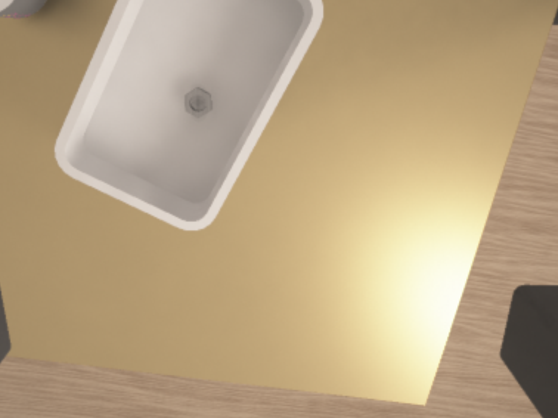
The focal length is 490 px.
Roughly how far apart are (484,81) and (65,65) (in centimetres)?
31.8

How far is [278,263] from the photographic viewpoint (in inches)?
16.57

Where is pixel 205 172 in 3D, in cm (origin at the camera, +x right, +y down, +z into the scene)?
(-5.8, -2.9, 38.5)

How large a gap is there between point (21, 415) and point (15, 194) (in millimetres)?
1113

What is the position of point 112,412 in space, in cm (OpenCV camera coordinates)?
(-42.8, 52.3, 126.6)

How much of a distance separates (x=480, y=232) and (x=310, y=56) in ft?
0.68

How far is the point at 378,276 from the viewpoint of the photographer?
1.422ft

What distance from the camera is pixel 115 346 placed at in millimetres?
434

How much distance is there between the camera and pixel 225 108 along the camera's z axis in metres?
0.37

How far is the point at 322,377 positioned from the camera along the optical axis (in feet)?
1.52

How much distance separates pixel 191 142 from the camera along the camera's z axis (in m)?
0.38

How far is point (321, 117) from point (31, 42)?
221mm

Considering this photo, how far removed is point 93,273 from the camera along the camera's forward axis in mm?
409

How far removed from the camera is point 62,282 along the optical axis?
0.41 meters
